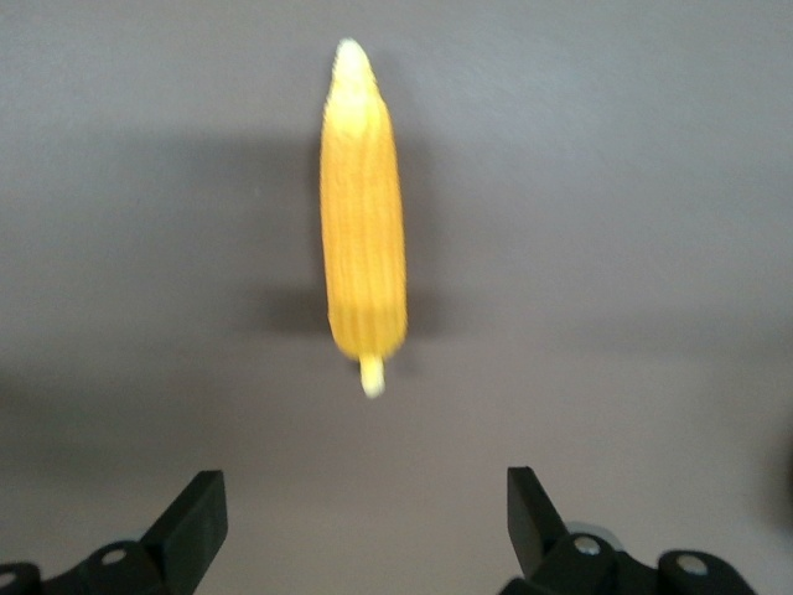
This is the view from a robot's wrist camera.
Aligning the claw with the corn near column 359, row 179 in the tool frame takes 1.0 cm to the left and 11.4 cm up.
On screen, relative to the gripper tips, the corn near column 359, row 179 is higher.
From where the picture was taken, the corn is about 26.7 cm away.
